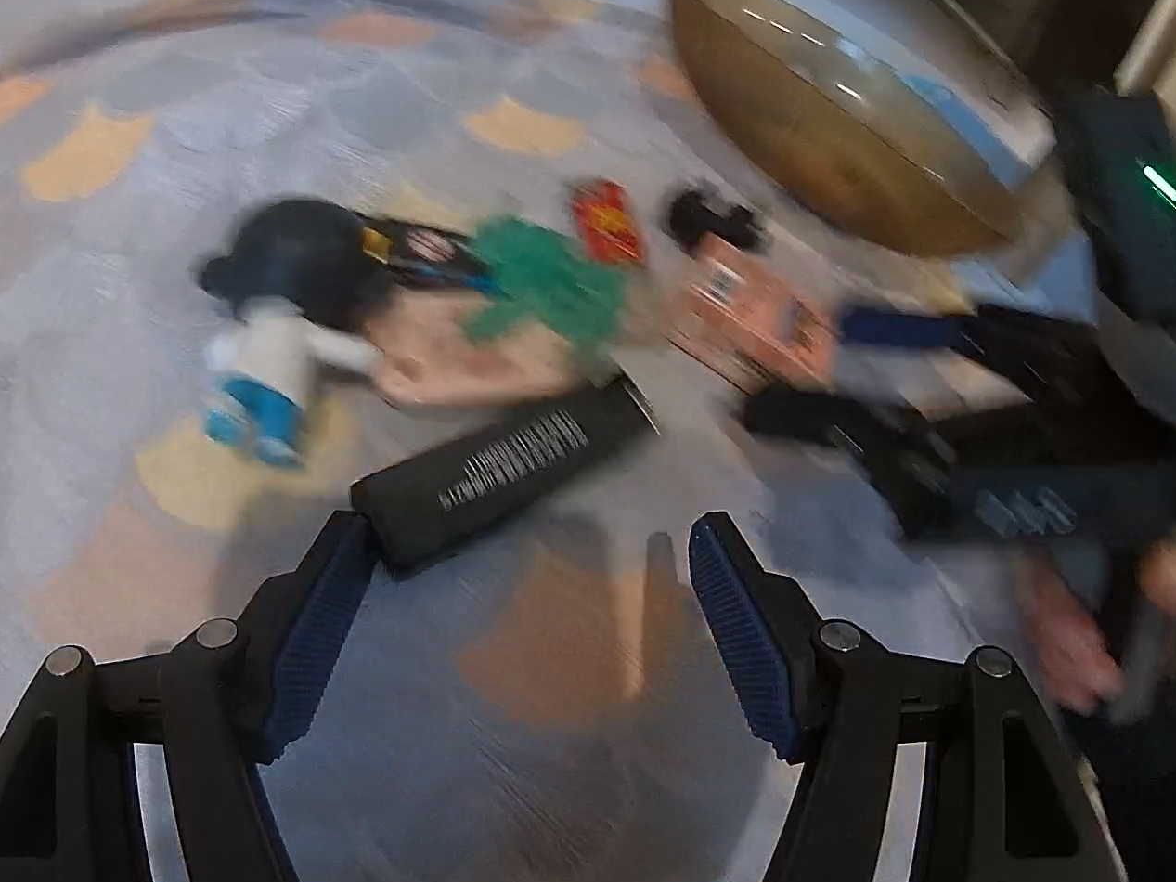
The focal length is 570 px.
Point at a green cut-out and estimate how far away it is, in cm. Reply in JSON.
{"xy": [549, 291], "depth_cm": 15.1}
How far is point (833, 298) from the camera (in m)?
0.234
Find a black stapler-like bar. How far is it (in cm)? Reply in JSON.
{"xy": [502, 470], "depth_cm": 12.9}
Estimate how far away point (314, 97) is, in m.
0.189
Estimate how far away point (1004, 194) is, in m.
0.268
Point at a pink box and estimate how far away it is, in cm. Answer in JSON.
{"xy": [753, 319], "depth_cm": 17.6}
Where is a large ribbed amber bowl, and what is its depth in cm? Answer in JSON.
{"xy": [813, 143], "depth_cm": 20.7}
